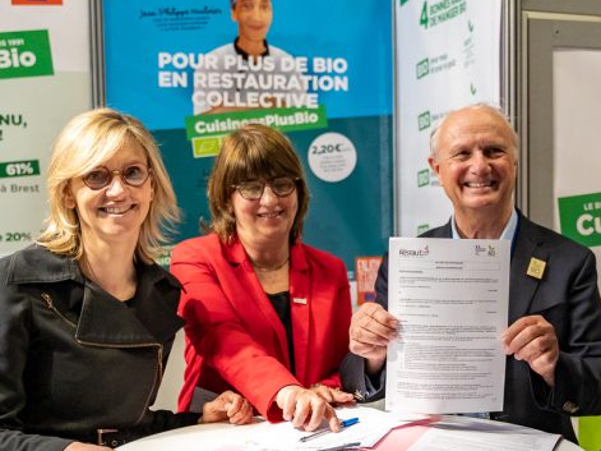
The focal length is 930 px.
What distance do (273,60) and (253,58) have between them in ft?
0.25

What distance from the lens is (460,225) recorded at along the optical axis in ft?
6.89

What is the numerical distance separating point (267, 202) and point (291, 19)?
158 cm

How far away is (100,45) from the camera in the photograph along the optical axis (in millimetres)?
3446

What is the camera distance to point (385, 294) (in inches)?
80.5

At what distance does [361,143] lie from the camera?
367cm

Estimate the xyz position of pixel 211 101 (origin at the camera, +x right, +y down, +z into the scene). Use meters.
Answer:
(-0.32, -0.46, 3.56)

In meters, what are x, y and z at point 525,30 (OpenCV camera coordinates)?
(0.65, -0.56, 2.67)

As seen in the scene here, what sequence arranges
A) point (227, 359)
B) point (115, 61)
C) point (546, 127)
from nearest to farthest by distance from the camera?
point (227, 359) < point (546, 127) < point (115, 61)

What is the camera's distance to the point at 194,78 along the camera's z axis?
3543 millimetres

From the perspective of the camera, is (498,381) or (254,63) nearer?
(498,381)

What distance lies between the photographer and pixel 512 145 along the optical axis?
206cm

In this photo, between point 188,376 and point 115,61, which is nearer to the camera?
point 188,376

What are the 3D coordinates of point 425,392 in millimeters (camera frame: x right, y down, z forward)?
(230, 308, 1691)

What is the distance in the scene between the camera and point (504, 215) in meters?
2.05

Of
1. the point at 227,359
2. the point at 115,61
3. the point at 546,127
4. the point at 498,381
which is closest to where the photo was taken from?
the point at 498,381

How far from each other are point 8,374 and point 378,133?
7.23ft

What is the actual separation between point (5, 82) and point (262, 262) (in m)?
1.54

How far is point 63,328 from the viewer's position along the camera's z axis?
5.92ft

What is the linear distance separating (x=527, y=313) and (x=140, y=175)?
84 centimetres

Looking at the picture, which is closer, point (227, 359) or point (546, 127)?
point (227, 359)

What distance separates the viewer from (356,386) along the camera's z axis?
205 cm

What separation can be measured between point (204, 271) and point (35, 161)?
4.60 feet
